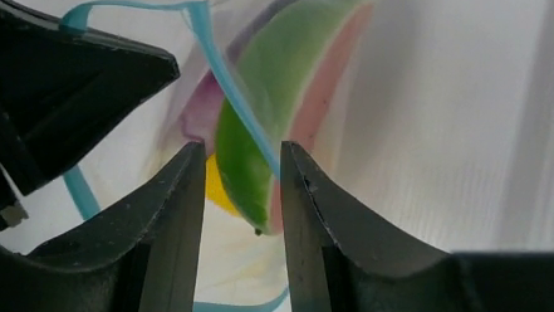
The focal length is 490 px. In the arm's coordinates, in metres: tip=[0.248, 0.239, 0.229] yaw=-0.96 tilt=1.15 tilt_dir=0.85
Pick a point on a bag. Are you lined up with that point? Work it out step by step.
Bag: pixel (263, 32)
Spot straight below the gripper: (391, 175)
Error right in the picture ≈ -0.034 m
Error up in the picture ≈ 0.068 m
Picture right, in the arm's axes = (cos(yaw), sin(yaw)) = (cos(-0.96), sin(-0.96)) = (0.574, -0.819)
Picture up, in the arm's axes = (-sin(yaw), cos(yaw)) = (0.819, 0.574)
Move = error right × picture right + error up × picture up = -0.034 × (0.574, -0.819) + 0.068 × (0.819, 0.574) = (0.036, 0.067) m
Goal = tip + move = (0.248, 0.239) + (0.036, 0.067) = (0.284, 0.306) m
Distance to move = √(0.036² + 0.067²) = 0.076 m
Lined up (within 0.02 m)? 0.076 ≥ 0.02, so no
